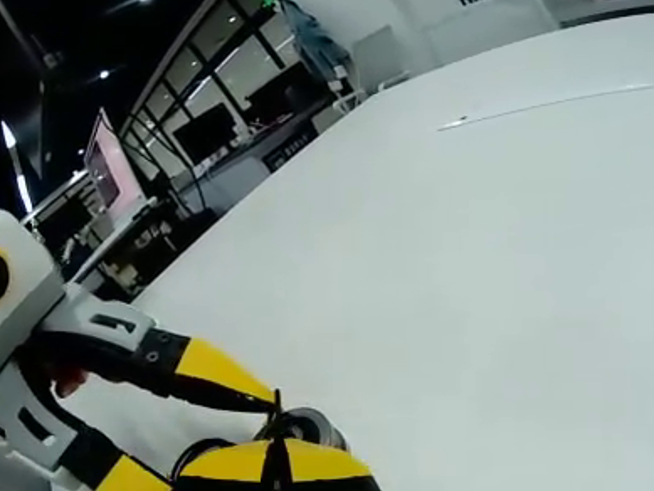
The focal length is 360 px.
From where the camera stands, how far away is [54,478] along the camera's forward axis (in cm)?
8.6

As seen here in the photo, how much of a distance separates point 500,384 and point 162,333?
0.15 m

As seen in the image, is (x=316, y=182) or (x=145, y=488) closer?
(x=145, y=488)

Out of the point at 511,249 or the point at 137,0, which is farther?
the point at 137,0

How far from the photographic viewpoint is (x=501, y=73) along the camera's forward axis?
535 millimetres

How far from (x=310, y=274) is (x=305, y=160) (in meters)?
0.48

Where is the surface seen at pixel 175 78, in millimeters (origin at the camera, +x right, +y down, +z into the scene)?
(-1871, -2247, 3996)

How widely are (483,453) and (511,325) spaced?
6.2 cm

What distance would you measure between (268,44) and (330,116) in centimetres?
167.6

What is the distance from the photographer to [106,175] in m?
0.76

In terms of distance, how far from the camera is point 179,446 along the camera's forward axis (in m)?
0.18

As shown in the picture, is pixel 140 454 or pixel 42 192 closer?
pixel 140 454

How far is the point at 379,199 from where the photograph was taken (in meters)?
0.35

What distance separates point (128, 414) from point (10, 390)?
167mm

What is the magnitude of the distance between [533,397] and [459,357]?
0.04 m

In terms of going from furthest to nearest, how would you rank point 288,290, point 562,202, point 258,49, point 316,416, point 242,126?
point 258,49 > point 242,126 > point 288,290 > point 562,202 > point 316,416

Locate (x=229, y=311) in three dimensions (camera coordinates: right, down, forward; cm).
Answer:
(-9.0, 6.2, 31.8)

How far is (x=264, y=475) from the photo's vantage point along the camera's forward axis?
0.07m

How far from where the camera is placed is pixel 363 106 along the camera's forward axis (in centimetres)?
95.6

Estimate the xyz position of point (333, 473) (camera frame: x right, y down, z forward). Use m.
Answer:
(0.004, 0.059, 0.080)

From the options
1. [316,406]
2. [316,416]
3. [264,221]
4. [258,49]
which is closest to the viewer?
[316,416]

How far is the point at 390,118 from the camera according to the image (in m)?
0.65

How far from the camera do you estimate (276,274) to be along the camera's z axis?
33.0cm
